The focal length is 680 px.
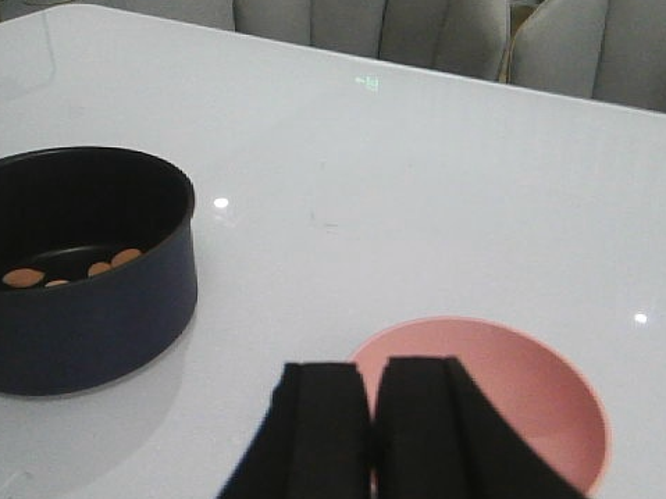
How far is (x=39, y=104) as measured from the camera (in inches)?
30.65

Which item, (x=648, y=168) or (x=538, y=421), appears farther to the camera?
(x=648, y=168)

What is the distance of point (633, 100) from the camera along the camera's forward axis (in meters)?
1.04

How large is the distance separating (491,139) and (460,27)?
0.42 meters

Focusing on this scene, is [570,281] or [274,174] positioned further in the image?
[274,174]

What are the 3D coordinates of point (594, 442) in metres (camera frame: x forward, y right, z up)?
(0.334, 0.127, -0.094)

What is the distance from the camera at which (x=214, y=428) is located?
1.306ft

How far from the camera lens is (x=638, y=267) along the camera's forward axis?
53.3 cm

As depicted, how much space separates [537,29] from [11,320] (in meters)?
0.86

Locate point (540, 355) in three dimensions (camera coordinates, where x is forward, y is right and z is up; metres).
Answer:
(0.372, 0.113, -0.057)

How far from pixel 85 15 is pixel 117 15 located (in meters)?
0.05

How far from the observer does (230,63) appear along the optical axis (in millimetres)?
901

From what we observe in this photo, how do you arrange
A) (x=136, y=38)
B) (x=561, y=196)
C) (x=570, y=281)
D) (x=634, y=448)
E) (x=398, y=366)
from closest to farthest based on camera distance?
(x=398, y=366) < (x=634, y=448) < (x=570, y=281) < (x=561, y=196) < (x=136, y=38)

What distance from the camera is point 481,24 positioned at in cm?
102.5

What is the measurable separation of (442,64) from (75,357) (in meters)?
0.87

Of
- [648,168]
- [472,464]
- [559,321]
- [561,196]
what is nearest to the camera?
[472,464]

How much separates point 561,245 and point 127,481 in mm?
370

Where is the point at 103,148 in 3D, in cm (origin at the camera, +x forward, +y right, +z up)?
(50.2, -16.6, 7.4)

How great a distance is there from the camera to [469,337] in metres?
0.39

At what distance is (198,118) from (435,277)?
36.6 cm

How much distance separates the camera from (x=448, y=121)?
29.77 inches

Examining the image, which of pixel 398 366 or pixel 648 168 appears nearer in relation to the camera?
pixel 398 366

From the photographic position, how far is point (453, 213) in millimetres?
598
